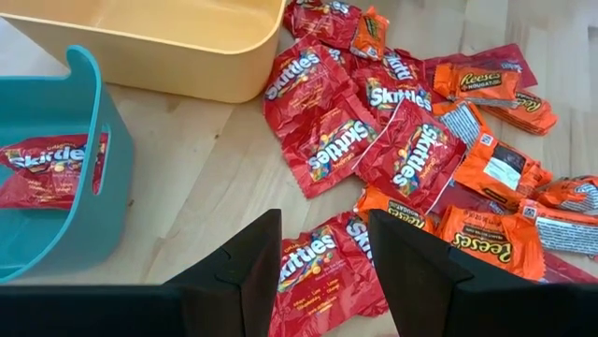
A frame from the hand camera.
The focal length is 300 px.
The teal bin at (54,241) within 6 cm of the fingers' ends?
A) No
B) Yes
A
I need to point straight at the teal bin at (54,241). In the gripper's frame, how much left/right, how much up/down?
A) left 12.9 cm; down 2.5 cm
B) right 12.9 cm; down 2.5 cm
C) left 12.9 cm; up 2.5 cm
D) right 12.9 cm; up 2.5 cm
A
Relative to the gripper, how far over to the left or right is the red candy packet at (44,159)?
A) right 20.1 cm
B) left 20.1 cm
B
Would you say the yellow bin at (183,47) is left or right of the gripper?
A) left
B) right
A
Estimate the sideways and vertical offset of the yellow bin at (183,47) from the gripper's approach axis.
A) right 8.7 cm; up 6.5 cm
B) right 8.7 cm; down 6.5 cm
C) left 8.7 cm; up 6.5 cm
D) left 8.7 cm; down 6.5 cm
C
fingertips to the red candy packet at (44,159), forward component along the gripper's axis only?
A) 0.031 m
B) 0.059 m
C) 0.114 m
C
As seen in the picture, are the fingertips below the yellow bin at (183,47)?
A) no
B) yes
B
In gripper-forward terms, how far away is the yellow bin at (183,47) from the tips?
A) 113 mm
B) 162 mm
A
